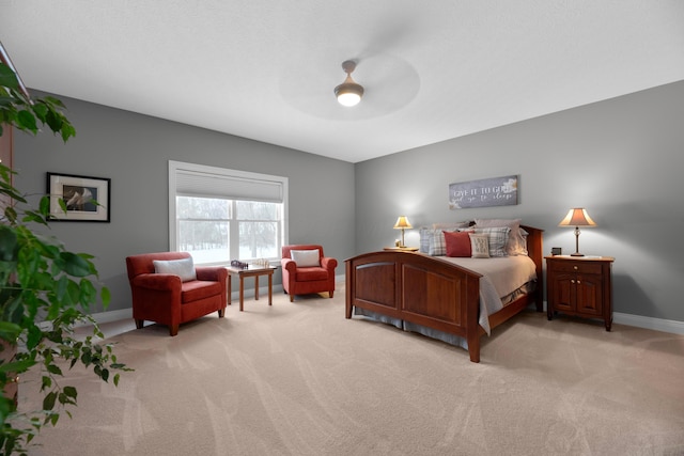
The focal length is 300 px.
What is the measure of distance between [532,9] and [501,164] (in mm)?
2587

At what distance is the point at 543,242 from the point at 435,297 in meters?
2.21

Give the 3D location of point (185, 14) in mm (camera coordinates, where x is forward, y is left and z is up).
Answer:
(2121, 1106, 1509)

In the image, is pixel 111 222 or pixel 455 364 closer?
pixel 455 364

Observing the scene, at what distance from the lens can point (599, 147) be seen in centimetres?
358

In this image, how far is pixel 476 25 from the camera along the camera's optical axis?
2244mm

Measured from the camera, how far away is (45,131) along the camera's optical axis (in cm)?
320

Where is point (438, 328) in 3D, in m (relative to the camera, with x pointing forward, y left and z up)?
(2.76, -0.89, -0.92)

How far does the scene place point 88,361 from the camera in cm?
79

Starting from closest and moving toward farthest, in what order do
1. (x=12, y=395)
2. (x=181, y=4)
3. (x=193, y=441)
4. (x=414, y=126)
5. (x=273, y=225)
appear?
(x=12, y=395), (x=193, y=441), (x=181, y=4), (x=414, y=126), (x=273, y=225)

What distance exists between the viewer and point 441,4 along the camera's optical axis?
204 centimetres

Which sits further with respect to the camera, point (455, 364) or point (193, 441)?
point (455, 364)

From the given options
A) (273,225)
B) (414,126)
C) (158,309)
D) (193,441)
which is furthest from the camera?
(273,225)

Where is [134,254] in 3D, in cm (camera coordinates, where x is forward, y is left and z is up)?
(380, 263, -34)

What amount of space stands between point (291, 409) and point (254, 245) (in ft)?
11.5

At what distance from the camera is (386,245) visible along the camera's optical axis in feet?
19.5

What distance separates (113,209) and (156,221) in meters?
0.48

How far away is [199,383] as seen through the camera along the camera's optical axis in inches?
84.7

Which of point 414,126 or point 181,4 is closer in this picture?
point 181,4

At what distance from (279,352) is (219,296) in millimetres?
1324

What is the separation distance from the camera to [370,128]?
4387mm

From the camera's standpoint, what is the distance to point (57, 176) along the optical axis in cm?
327

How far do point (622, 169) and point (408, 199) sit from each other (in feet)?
9.56
